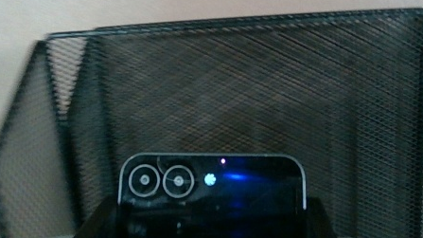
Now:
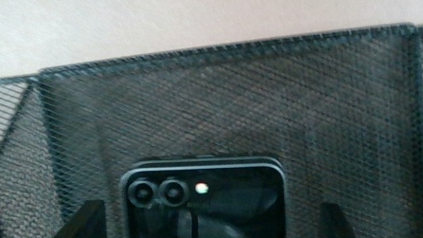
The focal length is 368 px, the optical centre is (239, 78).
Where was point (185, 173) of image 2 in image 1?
moved
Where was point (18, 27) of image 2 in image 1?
out of view
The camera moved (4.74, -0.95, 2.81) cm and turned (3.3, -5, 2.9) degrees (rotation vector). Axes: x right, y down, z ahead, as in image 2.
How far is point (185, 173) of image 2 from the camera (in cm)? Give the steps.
Match in image 1: it moved, so can't triangulate
Depth ≈ 15.2 cm
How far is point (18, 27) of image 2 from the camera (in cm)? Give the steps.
Match in image 1: out of view, so can't triangulate
Depth ≈ 23.5 cm
